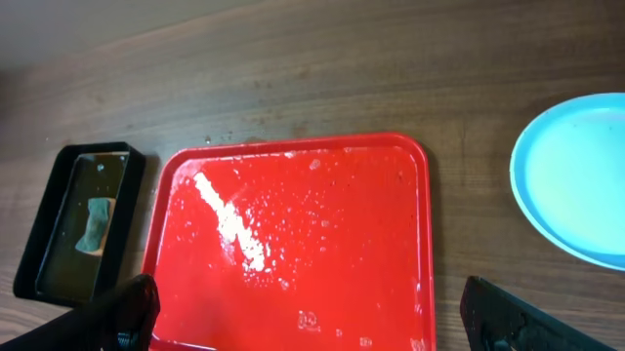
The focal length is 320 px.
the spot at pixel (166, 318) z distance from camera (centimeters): 44.5
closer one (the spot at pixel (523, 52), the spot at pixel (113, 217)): spot at pixel (523, 52)
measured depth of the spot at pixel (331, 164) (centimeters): 43.4
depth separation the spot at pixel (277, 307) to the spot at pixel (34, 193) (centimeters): 23.5
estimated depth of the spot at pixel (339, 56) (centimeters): 49.2
